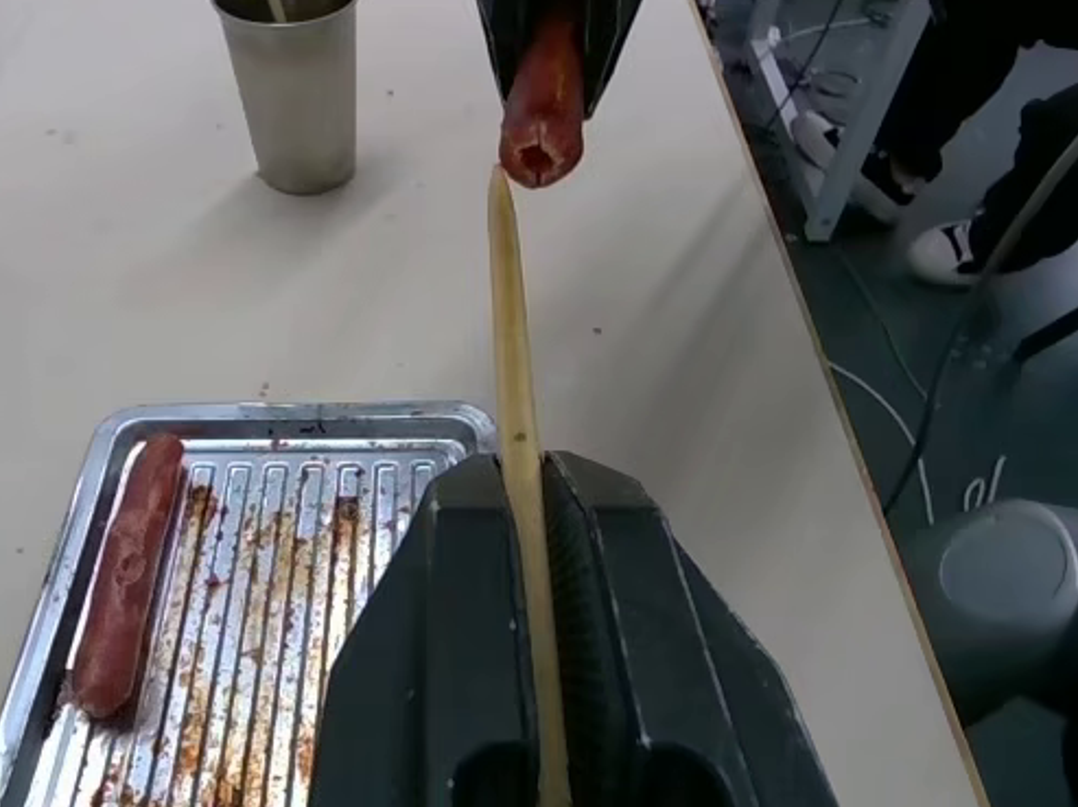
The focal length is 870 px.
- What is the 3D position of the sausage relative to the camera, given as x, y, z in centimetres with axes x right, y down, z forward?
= (-9.5, 4.6, 24.7)
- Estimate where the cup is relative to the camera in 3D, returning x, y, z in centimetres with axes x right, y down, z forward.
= (-6.9, -15.7, 37.1)
